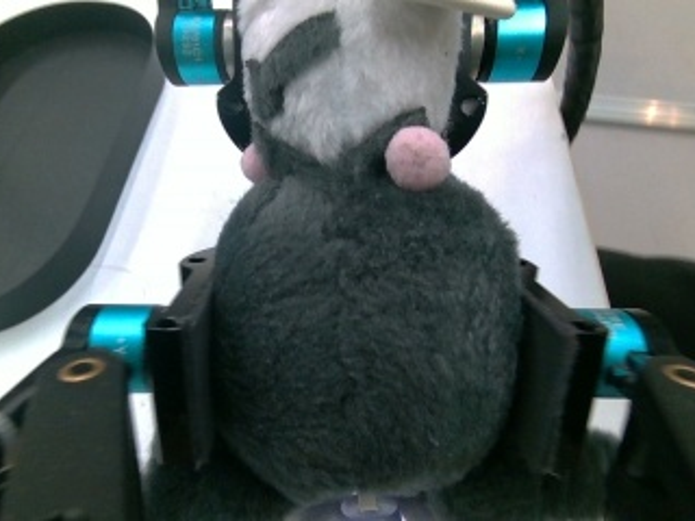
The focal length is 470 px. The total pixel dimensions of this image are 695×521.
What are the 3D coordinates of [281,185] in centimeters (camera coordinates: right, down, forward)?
(-1.1, -1.2, 7.6)

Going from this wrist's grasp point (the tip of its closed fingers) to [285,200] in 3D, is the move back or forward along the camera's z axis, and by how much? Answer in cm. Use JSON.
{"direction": "back", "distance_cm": 4.0}

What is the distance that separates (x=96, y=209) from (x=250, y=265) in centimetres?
25.7

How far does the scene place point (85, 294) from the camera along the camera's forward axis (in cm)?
27.3

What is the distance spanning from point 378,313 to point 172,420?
0.107 ft

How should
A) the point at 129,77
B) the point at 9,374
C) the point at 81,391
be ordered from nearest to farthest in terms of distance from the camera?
the point at 81,391 → the point at 9,374 → the point at 129,77

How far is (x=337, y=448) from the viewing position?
2.55 inches

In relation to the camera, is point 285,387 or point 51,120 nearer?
point 285,387

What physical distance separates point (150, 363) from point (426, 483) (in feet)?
0.142

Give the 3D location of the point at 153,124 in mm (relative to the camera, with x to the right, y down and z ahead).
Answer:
(-149, -104, 349)

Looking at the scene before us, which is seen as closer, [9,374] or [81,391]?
[81,391]

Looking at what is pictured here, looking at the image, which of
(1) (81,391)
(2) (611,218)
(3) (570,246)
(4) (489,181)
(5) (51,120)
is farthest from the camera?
(2) (611,218)

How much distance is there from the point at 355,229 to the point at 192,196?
26.9cm

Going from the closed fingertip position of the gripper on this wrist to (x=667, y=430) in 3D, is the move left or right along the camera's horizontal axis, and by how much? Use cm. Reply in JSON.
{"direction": "right", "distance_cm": 3.7}

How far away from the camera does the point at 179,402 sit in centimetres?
6.4

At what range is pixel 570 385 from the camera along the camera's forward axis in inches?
2.78

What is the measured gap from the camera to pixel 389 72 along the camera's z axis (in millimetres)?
77

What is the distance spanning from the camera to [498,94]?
14.77 inches

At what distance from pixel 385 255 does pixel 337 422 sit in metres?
0.024

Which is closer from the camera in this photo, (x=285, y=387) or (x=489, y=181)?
(x=285, y=387)

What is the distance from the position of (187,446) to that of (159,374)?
11 millimetres

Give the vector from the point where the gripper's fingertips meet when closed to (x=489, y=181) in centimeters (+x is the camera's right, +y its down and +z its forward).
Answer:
(9.6, -6.1, 21.4)

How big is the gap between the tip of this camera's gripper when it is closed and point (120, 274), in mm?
219

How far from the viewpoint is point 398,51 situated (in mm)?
77

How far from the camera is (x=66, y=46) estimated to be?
39.7 centimetres

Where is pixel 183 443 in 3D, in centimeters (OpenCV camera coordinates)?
(-2.3, 2.6, 6.5)

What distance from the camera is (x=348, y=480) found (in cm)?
6.5
